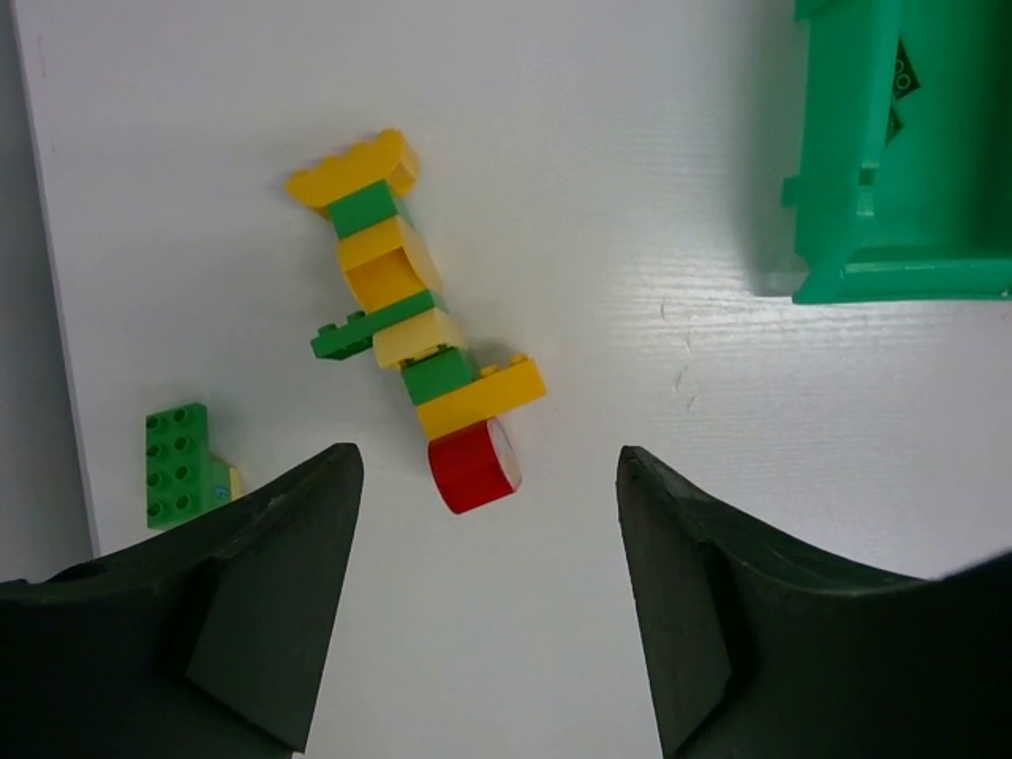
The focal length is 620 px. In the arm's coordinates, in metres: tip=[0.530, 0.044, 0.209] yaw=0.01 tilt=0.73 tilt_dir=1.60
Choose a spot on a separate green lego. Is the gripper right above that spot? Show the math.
Separate green lego: at (176, 462)
Spot straight below the gripper: (503, 371)
Error right in the picture ~ -0.176 m
Error up in the picture ~ -0.050 m
Picture right, in the arm's axes = (cos(yaw), sin(yaw)) = (cos(0.01), sin(0.01)) = (1.000, 0.010)
Picture up, in the arm's axes = (-sin(yaw), cos(yaw)) = (-0.010, 1.000)
Move = error right * picture right + error up * picture up = -0.176 * (1.000, 0.010) + (-0.050) * (-0.010, 1.000) = (-0.175, -0.052) m
Goal = tip + move = (0.530, 0.044) + (-0.175, -0.052) = (0.355, -0.008) m
Length of the move = sqrt((-0.175)**2 + (-0.052)**2) = 0.183 m
Lined up (within 0.02 m)? 0.183 >= 0.02, so no
